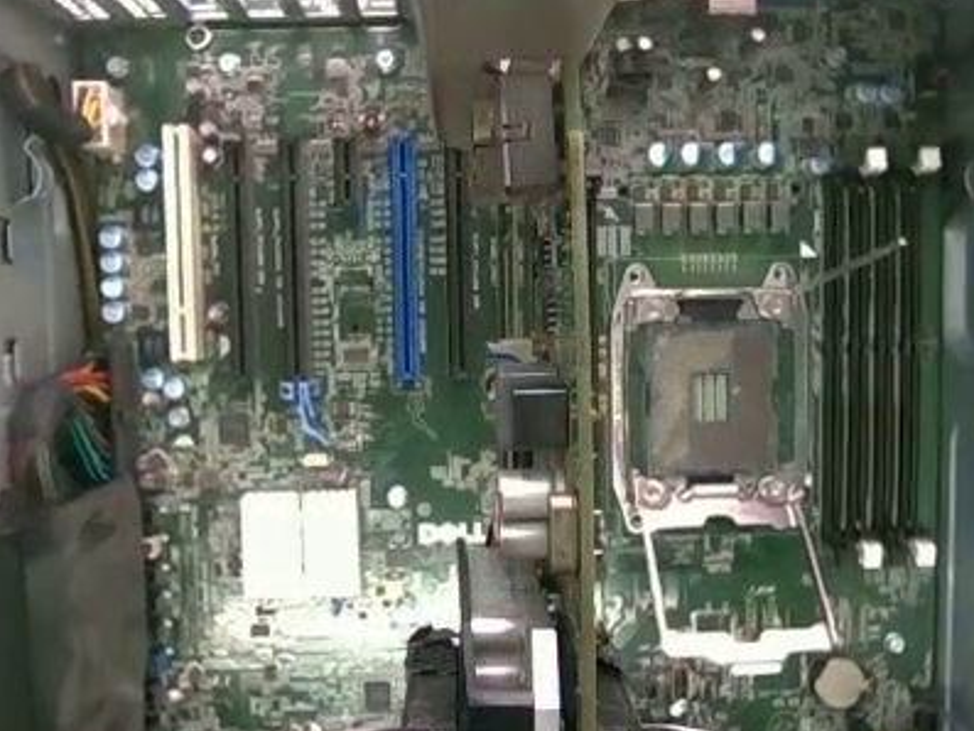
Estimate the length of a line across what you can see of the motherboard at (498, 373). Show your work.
True span: about 30.2 cm
Edges: (142, 401), (934, 340)
Span in the image = sqrt((934 - 142)^2 + (401 - 340)^2) = 794 px
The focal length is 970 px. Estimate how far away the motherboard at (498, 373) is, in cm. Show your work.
Depth = focal length * true span / span in the image = 970 * 30.2 / 794 = 36.9 cm
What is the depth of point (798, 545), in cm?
37.4
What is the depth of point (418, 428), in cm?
36.8
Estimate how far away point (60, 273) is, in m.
0.344
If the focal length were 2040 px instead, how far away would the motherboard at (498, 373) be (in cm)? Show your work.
Depth = focal length * true span / span in the image = 2040 * 30.2 / 794 = 77.6 cm
